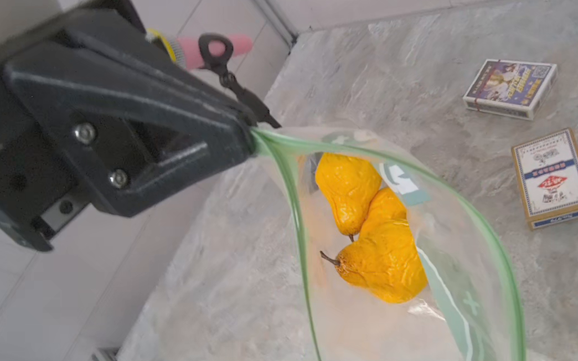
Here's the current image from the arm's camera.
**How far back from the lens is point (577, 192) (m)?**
approximately 0.302 m

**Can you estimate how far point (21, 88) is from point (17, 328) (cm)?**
approximately 69.4 cm

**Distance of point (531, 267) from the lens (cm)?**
approximately 31.3 cm

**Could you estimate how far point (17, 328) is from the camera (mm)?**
approximately 697 mm

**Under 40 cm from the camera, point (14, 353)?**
no

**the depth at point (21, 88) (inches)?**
approximately 6.2 in

